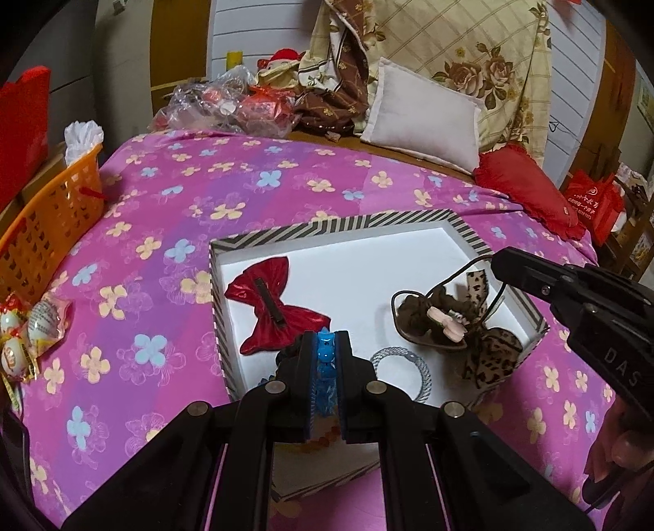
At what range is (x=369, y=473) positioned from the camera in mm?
142

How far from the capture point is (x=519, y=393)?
0.191m

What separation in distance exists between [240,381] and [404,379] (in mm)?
135

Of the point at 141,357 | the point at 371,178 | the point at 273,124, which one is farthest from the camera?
the point at 273,124

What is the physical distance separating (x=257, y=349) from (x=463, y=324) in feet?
0.606

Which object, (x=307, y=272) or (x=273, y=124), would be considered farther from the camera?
(x=273, y=124)

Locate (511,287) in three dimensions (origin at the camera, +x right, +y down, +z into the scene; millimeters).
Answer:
(238, 17, 261)

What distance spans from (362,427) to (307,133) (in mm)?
779

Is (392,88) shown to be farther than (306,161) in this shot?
Yes

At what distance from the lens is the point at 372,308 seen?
0.796ft

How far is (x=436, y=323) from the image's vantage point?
200 mm

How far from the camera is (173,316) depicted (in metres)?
0.206

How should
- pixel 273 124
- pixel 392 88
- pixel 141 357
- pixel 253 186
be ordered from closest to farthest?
pixel 141 357 < pixel 253 186 < pixel 273 124 < pixel 392 88

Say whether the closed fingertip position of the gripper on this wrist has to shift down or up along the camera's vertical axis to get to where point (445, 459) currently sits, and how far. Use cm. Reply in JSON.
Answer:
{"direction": "down", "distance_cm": 2.0}

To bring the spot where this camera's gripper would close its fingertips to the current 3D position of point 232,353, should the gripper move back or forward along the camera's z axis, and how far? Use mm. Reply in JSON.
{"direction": "forward", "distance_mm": 53}

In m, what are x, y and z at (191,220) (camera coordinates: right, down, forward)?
(-0.185, -0.073, 0.301)

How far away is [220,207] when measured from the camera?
32.7 centimetres

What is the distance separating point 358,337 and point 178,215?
0.949 feet

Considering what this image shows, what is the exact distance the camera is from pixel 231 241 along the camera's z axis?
235 mm

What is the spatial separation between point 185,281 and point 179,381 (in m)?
0.105

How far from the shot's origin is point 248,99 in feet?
1.955

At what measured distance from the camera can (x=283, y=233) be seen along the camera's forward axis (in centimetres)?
25.5

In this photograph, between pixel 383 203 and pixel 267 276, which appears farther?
pixel 383 203

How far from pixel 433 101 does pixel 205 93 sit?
750 millimetres

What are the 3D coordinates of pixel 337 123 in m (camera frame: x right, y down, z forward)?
(0.029, -0.442, 0.641)

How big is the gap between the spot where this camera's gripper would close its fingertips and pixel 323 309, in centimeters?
10.4

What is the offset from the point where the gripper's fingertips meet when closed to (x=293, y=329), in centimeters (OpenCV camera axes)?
(-2.7, 1.0, 6.8)
